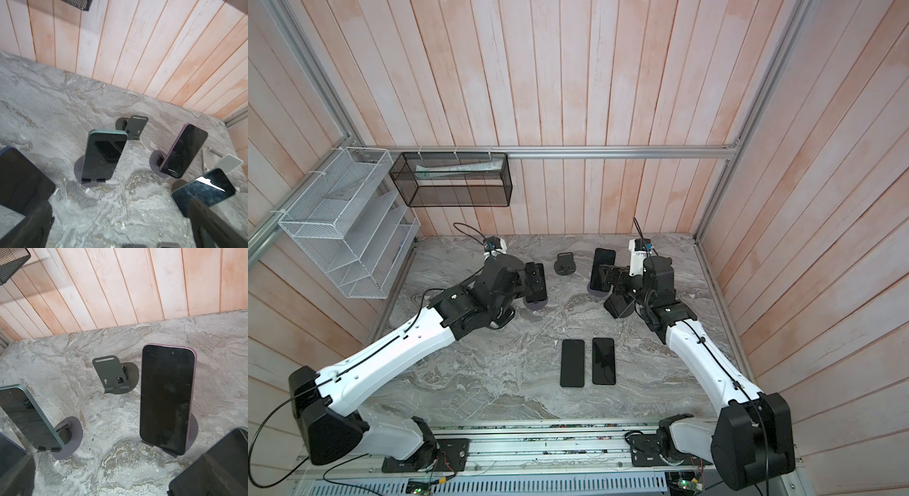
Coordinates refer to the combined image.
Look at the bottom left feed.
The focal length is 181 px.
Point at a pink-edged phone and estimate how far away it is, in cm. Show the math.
Pixel: (167, 399)
Opposite edges: (168, 453), (171, 345)
Size in the image = sqrt((171 - 168)^2 + (453 - 345)^2) = 108 px
Physical size ≈ 14.9 cm
Depth = focal length * physical size / size in the image = 181 * 14.9 / 108 = 25.0 cm
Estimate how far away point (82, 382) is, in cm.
48.0
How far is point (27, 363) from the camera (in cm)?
64.2
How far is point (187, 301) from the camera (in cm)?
45.4
